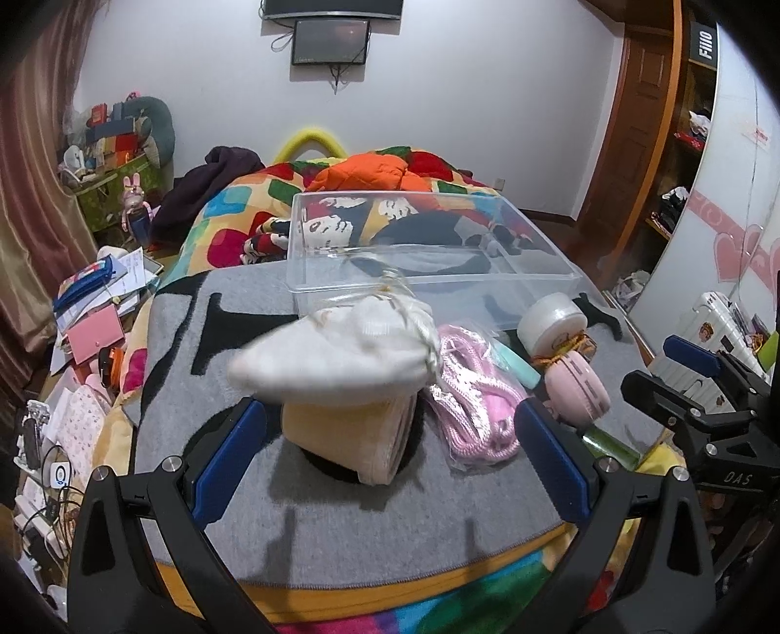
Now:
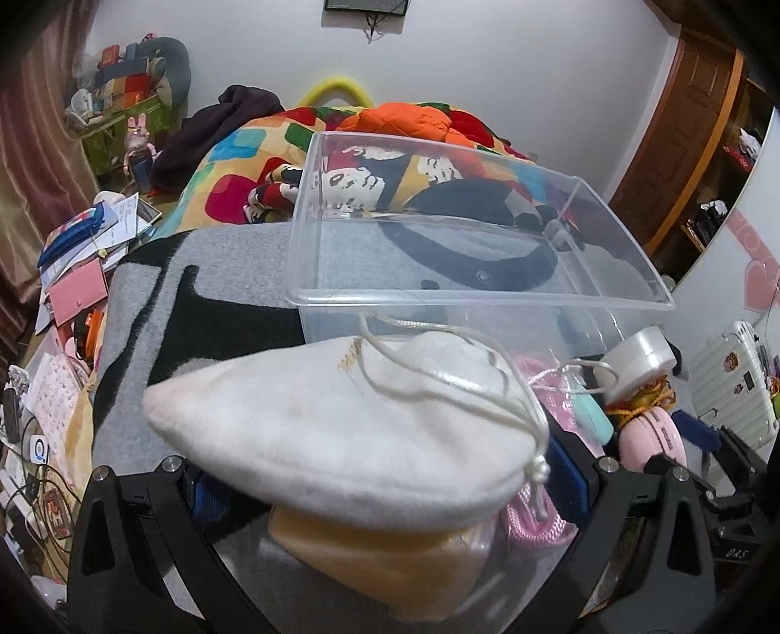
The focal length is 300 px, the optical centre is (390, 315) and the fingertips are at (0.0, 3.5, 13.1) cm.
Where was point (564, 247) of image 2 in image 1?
[496, 254]
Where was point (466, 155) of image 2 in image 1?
[419, 196]
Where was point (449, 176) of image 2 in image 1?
[405, 213]
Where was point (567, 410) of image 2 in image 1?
[488, 360]
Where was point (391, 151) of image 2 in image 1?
[356, 199]
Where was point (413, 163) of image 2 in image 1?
[374, 206]
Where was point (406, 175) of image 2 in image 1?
[369, 217]
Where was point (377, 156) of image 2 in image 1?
[345, 204]
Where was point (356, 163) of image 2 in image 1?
[329, 212]
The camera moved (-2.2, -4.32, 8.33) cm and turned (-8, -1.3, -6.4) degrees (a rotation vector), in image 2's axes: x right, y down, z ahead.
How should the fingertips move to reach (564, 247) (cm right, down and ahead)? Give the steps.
Same point in image 1: (496, 254)
Lens distortion: too large to triangulate
Estimated depth: about 26.6 cm
Right of the camera: about 17.9 cm
Down from the camera: about -7.0 cm
From the fingertips = (right, down, depth) - fingertips = (17.9, -7.0, 26.6) - (0.0, 3.5, 13.1) = (17.9, -10.5, 13.5) cm
If I closed now, would that point be between the fingertips? no
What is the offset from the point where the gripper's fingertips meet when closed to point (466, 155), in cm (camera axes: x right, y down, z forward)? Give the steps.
Same point in image 1: (419, 196)
Lens distortion: too large to triangulate
Estimated depth: about 21.0 cm
Right of the camera: about 6.0 cm
Down from the camera: about -12.7 cm
From the fingertips = (right, down, depth) - fingertips = (6.0, -12.7, 21.0) - (0.0, 3.5, 13.1) = (6.0, -16.2, 7.9) cm
If I closed now, would that point be between the fingertips? no
